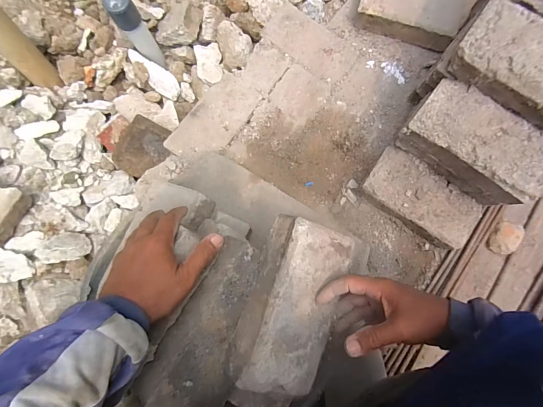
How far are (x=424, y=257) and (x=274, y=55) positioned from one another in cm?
52.6

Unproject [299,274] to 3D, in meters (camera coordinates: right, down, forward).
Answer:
(0.036, 0.087, 0.394)

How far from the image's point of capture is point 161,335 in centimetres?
39.9

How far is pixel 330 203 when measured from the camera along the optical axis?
24.83 inches

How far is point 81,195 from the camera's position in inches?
29.54

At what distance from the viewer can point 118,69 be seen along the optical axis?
2.601 feet

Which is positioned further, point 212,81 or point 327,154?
point 212,81

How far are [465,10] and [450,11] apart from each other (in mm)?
38

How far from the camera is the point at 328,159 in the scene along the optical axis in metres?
0.648

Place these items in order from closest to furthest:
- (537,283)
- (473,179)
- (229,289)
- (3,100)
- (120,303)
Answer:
(120,303), (229,289), (473,179), (537,283), (3,100)

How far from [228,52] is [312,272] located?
0.622 m

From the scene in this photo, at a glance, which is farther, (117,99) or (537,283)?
(117,99)

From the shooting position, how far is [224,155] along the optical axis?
2.162ft

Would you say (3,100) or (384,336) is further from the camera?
(3,100)

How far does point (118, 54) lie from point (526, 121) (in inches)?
33.82

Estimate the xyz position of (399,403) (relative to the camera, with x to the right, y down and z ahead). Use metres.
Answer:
(0.113, 0.175, 0.279)

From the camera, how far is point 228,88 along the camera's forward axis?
680mm

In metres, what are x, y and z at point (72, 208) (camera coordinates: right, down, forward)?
(-0.434, 0.008, 0.748)

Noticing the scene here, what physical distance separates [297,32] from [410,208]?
17.75 inches

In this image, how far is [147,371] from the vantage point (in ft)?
1.300

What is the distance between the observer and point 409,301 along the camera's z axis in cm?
34.0

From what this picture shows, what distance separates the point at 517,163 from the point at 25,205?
0.918 m

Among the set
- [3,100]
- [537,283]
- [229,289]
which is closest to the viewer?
[229,289]
